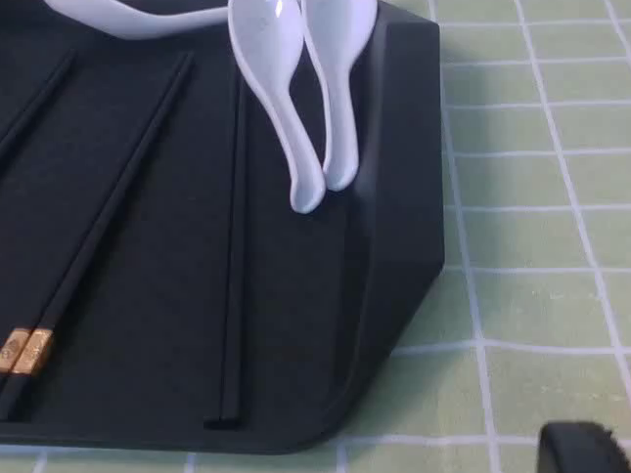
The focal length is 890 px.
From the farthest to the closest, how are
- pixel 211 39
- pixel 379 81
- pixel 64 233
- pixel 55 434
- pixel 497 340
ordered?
pixel 211 39
pixel 379 81
pixel 64 233
pixel 497 340
pixel 55 434

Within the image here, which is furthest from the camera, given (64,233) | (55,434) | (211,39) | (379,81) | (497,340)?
(211,39)

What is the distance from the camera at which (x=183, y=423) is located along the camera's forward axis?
11.78 inches

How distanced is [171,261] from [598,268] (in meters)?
0.17

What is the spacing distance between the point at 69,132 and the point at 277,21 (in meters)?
0.12

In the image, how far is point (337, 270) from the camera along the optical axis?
0.35 meters

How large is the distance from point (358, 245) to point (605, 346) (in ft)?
0.33

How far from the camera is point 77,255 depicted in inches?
14.36

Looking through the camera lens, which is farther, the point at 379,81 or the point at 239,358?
the point at 379,81

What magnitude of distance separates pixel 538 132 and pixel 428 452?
0.20 m

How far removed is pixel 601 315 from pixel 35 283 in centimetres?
22.2

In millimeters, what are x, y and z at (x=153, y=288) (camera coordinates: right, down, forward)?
(-65, 21, 353)

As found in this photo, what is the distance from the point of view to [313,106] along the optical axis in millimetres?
450

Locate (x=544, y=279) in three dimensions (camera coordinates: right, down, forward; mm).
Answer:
(91, 17, 354)

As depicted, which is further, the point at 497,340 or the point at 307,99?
the point at 307,99

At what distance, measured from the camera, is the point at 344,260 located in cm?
35.7

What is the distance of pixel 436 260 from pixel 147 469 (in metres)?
0.12

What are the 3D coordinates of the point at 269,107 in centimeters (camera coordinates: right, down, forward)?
(-2.1, -5.9, 40.5)

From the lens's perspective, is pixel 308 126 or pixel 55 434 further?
pixel 308 126

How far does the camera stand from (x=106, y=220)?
0.38m

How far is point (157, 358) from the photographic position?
12.76 inches

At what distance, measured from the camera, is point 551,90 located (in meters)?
0.47

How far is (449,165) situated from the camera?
41.9 cm
